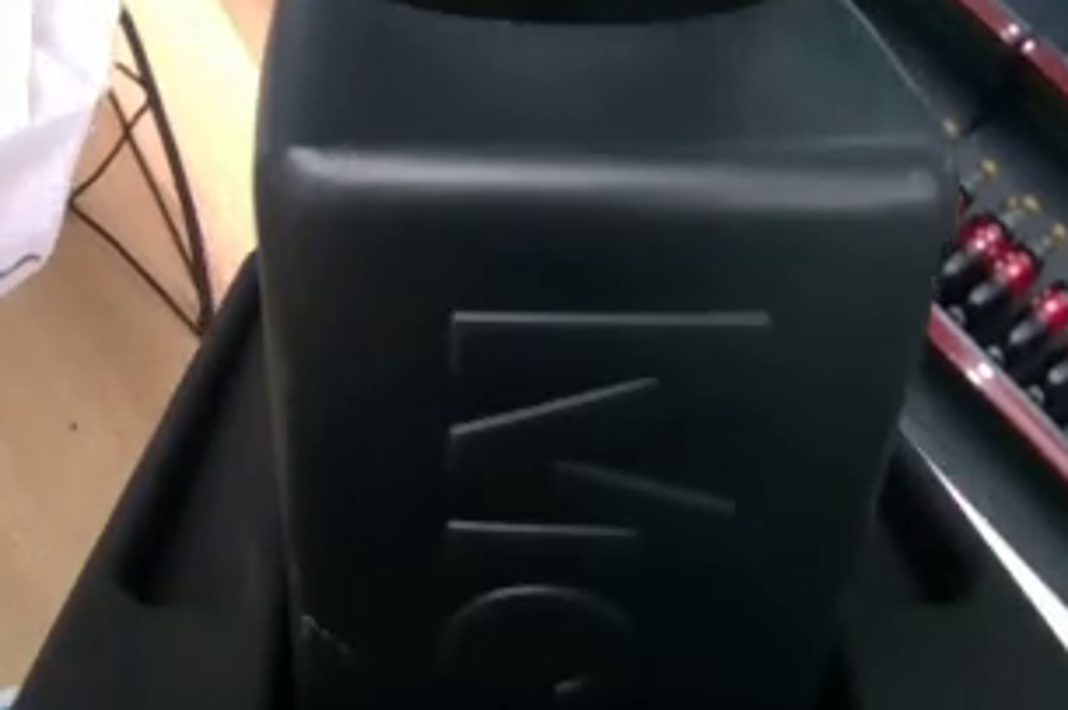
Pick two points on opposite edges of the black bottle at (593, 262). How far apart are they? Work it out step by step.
Actual size ≈ 3.5 cm
Opposite edges: (260, 262), (936, 262)
Size in the image = 936 - 260 = 676 px
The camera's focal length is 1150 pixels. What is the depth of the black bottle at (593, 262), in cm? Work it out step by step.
Distance from the camera = focal length × actual size / size in the image = 1150 × 3.5 / 676 = 6.0 cm
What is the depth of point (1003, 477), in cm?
171.2
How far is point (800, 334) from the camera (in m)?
0.060
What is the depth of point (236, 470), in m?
0.090
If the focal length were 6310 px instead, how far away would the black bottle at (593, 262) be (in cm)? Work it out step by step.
Distance from the camera = focal length × actual size / size in the image = 6310 × 3.5 / 676 = 32.7 cm
